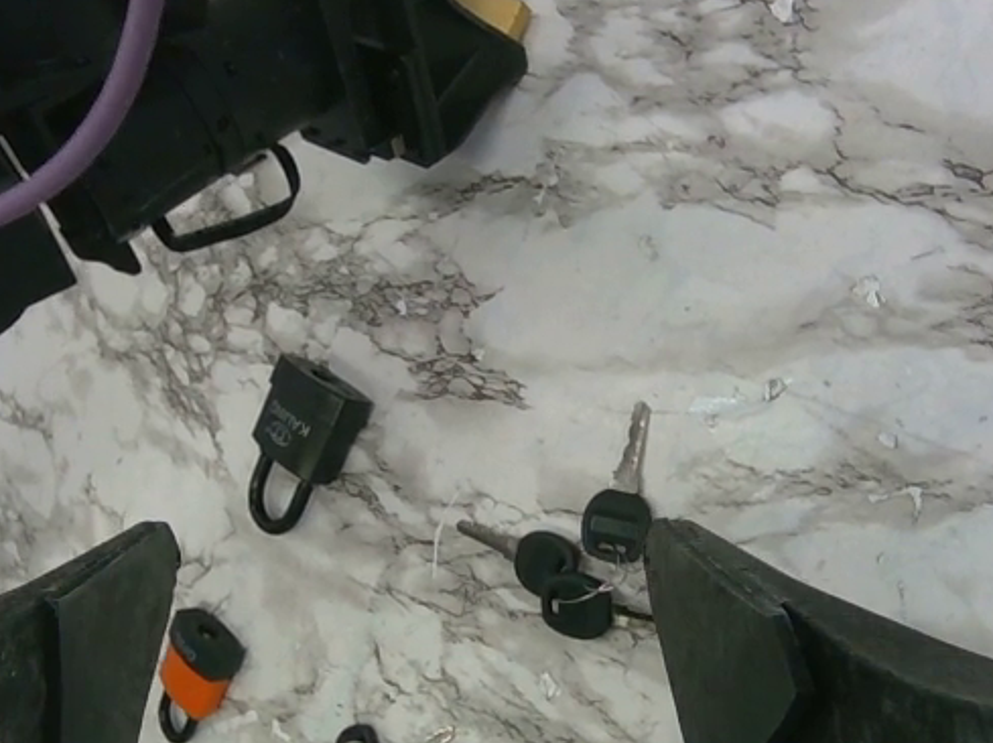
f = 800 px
**Given that the marble won't move, must the black padlock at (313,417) go left or right to reach it?**
right

**Would a straight-line move of 9 cm from the gripper's fingertips be enough to reach the key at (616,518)?**
no

**Advancing 8 cm: do the gripper fingertips stop short of the marble?**
yes

**Which vertical direction in the frame gets the black padlock over to the marble?**
up

